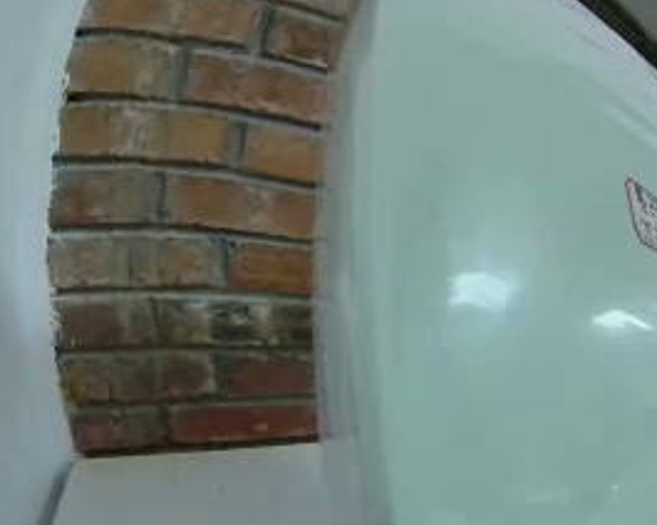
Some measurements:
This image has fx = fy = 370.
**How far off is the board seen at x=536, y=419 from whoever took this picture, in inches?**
2.3

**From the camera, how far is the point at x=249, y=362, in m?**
0.421

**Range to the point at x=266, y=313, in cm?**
42.0

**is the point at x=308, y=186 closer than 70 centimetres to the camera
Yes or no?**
Yes.

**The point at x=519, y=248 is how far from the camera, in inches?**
2.9

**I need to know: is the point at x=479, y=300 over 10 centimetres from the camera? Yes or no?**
No.

